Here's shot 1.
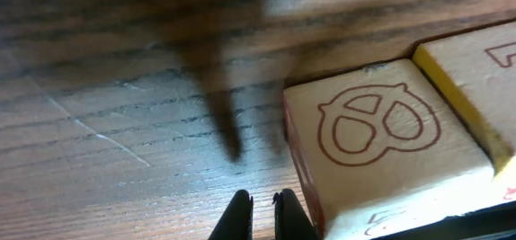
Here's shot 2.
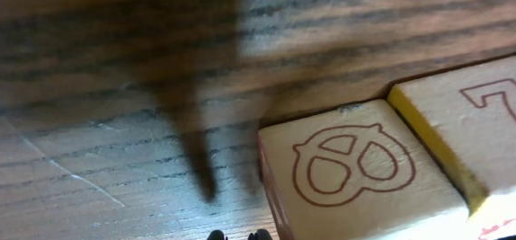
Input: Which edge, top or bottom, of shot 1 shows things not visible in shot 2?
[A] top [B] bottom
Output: B
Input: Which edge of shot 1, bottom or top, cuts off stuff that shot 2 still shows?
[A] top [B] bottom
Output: A
